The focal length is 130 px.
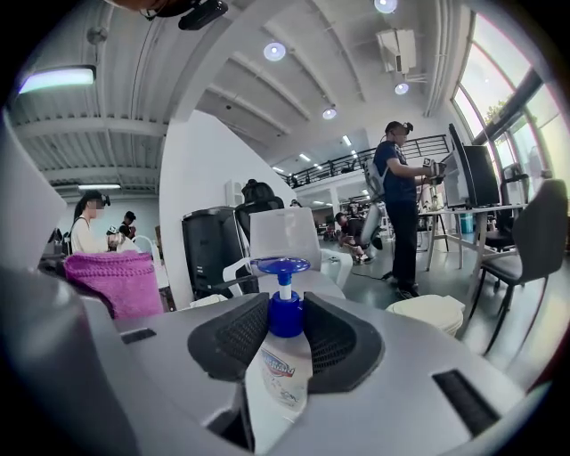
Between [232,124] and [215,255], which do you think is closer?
[215,255]

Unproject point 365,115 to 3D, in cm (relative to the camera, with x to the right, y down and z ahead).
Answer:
(331.0, -470.5, 415.1)

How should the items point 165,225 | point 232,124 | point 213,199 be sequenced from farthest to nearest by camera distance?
point 232,124, point 213,199, point 165,225

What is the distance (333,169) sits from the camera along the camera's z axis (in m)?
5.61

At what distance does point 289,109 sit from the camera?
471.9cm

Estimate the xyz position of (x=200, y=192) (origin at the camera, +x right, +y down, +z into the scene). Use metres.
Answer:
(-1.572, -0.653, 2.208)

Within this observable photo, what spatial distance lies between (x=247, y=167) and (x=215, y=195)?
3.852 ft

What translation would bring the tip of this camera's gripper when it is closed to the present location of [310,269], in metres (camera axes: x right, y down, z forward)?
(0.173, 0.230, 0.787)

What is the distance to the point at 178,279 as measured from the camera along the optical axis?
1225 millimetres

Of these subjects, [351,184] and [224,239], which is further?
[351,184]

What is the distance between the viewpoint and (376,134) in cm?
421.3

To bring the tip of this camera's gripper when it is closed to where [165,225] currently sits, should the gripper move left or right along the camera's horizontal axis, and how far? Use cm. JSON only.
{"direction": "left", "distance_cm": 132.1}

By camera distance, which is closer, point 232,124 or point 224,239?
point 224,239

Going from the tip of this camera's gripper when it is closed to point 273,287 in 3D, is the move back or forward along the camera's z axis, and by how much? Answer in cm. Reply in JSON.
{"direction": "forward", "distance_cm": 58.9}

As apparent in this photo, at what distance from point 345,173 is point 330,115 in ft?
7.58

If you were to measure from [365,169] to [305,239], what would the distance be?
925mm

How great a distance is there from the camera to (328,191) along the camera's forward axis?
583.1 cm

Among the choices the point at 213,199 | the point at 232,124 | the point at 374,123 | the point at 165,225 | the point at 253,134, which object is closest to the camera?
the point at 165,225

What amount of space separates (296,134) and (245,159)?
4339 millimetres

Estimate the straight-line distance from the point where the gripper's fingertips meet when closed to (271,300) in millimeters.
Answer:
10

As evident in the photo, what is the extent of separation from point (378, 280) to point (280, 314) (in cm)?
175.1

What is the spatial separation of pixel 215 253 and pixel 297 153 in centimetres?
666.9

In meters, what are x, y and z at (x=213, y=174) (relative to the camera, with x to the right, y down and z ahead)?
(-1.470, -1.094, 2.430)

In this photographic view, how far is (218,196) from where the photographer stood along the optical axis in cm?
252.7

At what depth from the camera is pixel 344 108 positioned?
440.6 cm

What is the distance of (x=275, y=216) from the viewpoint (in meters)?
0.97

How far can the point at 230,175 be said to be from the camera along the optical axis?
2.76 metres
